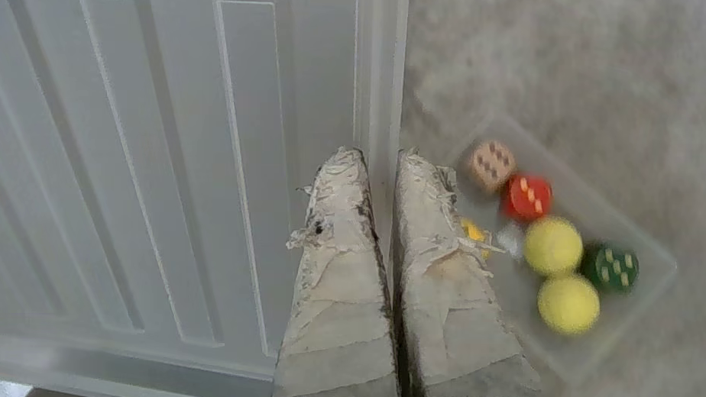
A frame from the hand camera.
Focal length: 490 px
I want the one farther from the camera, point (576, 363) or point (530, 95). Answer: Point (530, 95)
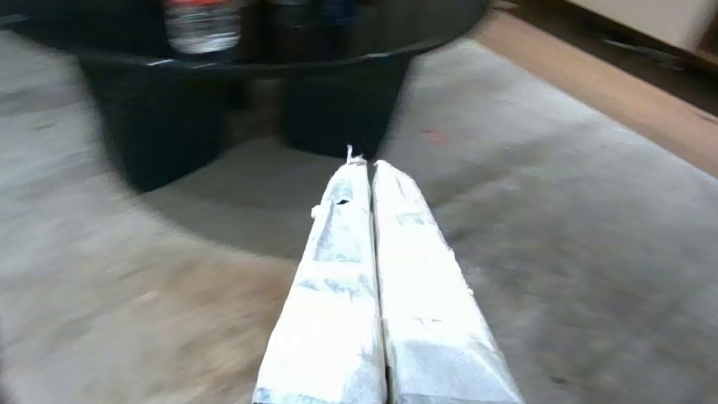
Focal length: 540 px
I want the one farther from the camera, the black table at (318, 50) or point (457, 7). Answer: Point (457, 7)
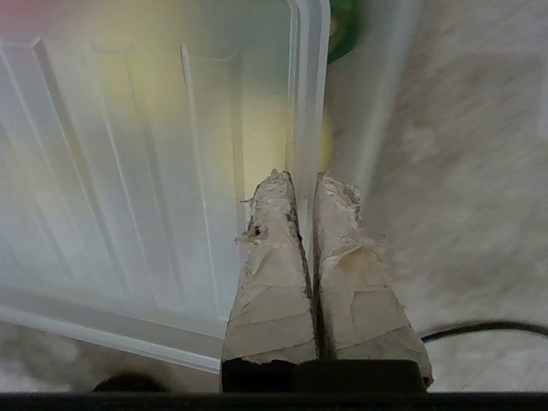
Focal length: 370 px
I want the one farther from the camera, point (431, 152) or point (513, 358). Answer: Point (513, 358)
